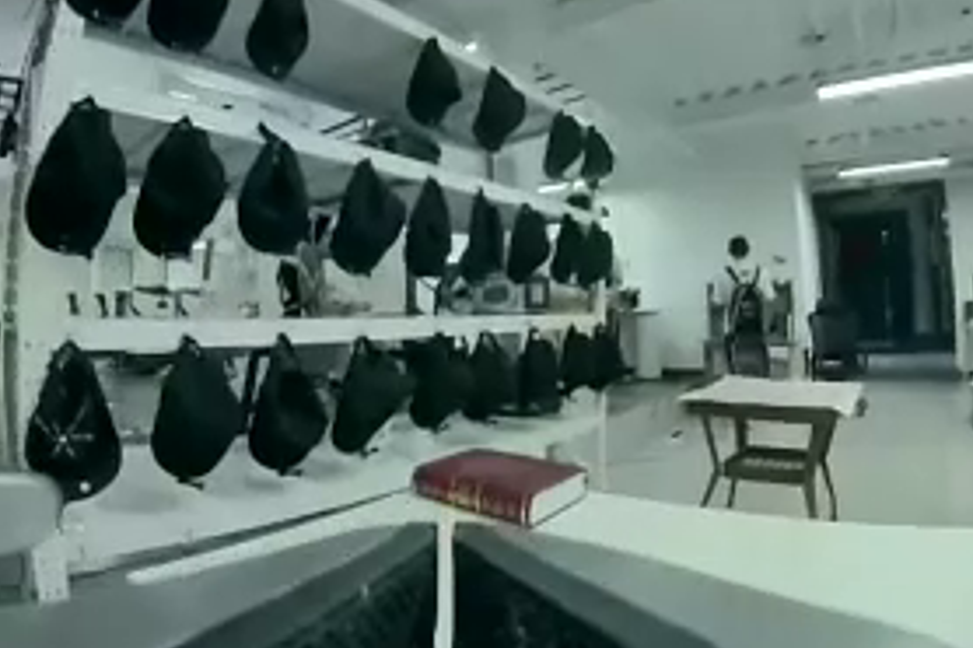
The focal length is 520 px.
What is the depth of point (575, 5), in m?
2.888
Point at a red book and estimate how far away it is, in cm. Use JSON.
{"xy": [502, 485], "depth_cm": 68.3}
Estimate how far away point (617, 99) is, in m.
3.971
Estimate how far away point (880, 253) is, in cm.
427.1
